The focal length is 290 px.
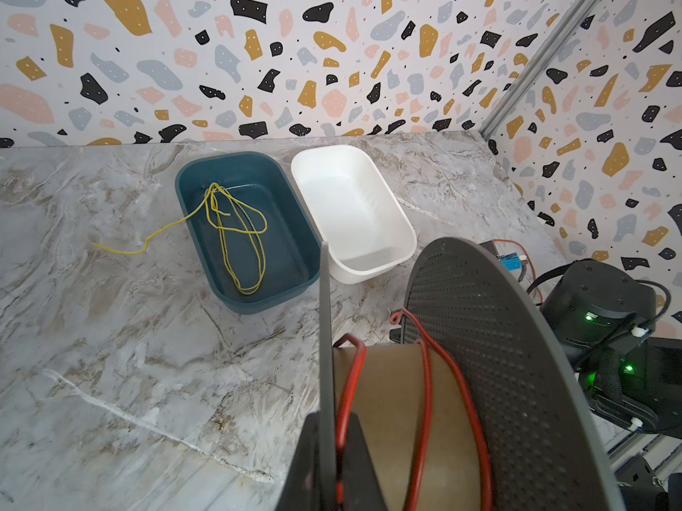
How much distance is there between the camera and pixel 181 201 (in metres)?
0.402

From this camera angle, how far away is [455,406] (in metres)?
0.123

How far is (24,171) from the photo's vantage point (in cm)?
42.8

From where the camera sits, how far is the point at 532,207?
0.801 meters

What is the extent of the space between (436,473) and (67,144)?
67.0cm

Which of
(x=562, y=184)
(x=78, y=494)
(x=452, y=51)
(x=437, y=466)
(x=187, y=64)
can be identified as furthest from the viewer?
(x=562, y=184)

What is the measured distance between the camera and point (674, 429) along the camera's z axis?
0.264 metres

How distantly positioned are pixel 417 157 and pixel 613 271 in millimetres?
491

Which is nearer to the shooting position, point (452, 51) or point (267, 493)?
point (267, 493)

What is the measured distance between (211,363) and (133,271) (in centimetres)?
17.1

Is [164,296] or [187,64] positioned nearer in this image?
[164,296]

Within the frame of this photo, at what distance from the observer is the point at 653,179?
593mm

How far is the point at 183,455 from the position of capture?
32.4cm

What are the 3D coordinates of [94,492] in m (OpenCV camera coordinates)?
(-0.263, 0.237, 0.289)

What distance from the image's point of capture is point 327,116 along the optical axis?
0.641 meters

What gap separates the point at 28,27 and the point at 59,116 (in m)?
0.116

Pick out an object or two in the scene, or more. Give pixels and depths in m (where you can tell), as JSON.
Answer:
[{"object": "dark blue bin", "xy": [197, 177], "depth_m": 0.449}, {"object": "red cable", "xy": [427, 399]}]

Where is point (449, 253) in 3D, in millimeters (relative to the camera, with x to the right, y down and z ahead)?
(54, 0, 145)
